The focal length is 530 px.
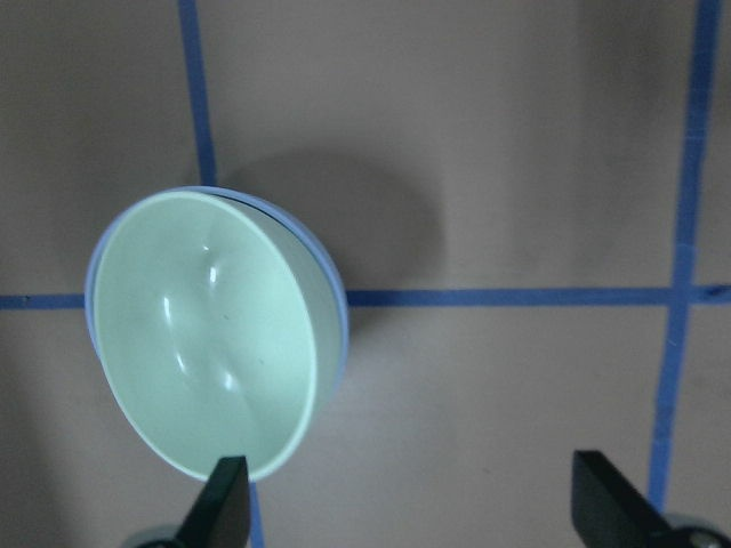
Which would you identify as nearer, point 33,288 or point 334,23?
point 334,23

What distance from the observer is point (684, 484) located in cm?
29.1

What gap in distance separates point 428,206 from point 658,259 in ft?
0.378

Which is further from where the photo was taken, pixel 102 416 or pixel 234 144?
pixel 102 416

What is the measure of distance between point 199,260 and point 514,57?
0.618 feet

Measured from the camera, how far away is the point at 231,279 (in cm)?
29.2

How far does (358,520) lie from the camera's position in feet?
1.112

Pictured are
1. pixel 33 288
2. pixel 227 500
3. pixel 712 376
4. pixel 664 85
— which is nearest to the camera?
pixel 227 500

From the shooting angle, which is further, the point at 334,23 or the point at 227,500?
the point at 334,23

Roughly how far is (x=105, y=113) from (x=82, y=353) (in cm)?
15.4

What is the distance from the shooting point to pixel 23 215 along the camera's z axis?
322 millimetres

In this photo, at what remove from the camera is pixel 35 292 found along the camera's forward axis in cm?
33.7

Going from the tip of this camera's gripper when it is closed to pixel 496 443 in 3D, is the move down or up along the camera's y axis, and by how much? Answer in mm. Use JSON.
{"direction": "down", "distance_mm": 40}

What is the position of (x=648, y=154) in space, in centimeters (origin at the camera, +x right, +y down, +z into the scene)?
(13.1, -5.6, 24.7)

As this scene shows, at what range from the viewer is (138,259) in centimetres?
26.8

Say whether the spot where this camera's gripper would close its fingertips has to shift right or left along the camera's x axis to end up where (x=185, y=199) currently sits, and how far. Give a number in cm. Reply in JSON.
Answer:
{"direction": "left", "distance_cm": 9.3}

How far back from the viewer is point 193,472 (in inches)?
10.12

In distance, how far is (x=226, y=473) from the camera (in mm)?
133

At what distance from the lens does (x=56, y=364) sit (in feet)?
1.150

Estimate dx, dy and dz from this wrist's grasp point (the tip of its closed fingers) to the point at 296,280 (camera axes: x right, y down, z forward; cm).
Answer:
(-4.0, -5.5, 5.2)

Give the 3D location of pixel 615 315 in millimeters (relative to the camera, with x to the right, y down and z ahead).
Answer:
(126, 21, 271)

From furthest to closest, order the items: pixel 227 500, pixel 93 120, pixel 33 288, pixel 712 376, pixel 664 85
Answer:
pixel 33 288 → pixel 93 120 → pixel 712 376 → pixel 664 85 → pixel 227 500

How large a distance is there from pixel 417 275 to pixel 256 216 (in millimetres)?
97

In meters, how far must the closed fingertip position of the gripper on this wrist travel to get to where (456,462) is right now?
0.168

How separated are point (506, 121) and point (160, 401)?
0.746 ft

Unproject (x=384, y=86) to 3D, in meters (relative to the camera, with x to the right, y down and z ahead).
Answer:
(0.008, -0.092, 0.261)

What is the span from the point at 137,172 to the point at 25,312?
130 millimetres
